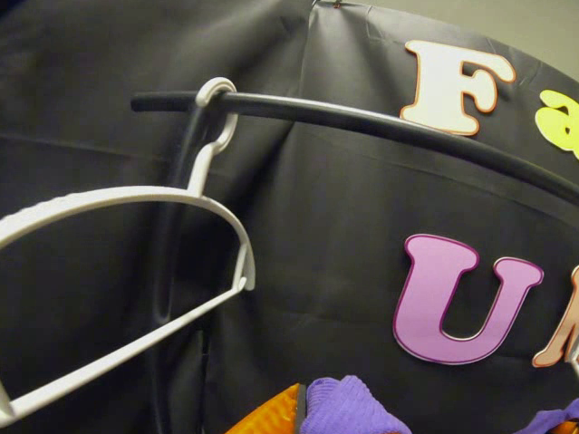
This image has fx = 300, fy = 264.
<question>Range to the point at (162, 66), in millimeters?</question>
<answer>259 mm.</answer>
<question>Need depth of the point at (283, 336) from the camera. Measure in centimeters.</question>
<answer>49.6 cm.</answer>
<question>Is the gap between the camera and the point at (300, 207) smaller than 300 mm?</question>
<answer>Nope.</answer>
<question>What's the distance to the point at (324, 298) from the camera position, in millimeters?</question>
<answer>500 mm.</answer>
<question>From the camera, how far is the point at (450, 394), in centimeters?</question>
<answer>43.6 cm.</answer>
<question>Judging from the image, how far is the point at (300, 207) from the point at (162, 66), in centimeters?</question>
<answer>35.4 cm.</answer>
